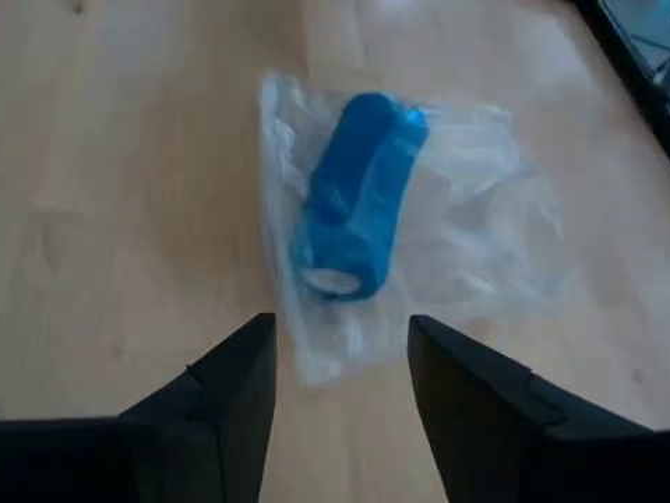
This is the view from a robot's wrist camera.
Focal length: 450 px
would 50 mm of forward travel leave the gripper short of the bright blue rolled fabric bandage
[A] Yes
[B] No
[A] Yes
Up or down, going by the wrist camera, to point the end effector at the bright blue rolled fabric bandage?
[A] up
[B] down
[A] up
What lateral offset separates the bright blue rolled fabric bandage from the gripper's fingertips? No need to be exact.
right: 12 mm
